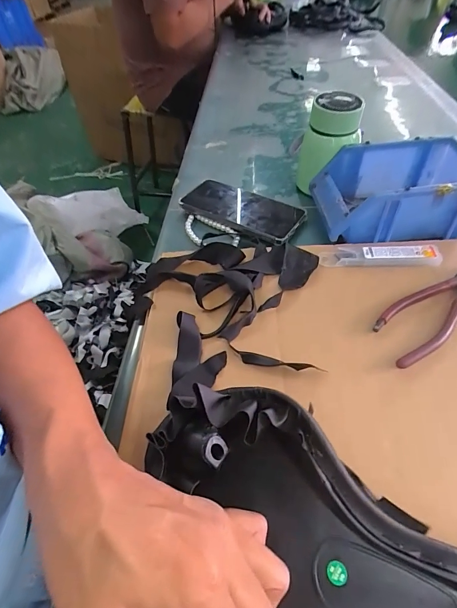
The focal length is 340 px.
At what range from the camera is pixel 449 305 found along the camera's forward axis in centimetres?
33.0

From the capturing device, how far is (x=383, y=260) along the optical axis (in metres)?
0.366

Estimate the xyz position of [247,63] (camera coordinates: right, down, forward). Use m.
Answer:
(0.066, -0.855, 1.203)

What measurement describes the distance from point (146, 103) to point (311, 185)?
1.498 metres

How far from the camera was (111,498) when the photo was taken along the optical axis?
0.146 m

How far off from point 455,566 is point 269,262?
0.283 meters

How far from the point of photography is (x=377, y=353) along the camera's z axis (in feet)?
0.986

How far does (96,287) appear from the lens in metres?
1.329

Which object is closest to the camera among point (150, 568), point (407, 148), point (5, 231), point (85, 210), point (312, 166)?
point (150, 568)

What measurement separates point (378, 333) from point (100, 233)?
1.328m

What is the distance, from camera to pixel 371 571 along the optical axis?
6.93 inches

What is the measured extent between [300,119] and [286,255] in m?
0.534

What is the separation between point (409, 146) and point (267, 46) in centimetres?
118.8

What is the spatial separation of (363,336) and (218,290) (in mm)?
149

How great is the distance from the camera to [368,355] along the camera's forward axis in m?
0.300

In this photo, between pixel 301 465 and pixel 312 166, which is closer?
pixel 301 465

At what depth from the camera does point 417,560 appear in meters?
0.178

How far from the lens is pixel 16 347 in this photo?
228mm

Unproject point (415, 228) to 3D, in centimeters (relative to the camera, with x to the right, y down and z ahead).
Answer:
(22.3, -8.9, 40.3)

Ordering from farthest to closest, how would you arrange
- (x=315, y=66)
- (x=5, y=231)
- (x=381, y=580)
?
(x=315, y=66) → (x=5, y=231) → (x=381, y=580)

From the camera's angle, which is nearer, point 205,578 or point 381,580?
point 205,578

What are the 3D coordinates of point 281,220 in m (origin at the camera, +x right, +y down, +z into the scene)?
(0.069, -0.110, 0.444)

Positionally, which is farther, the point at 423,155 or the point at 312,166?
the point at 312,166
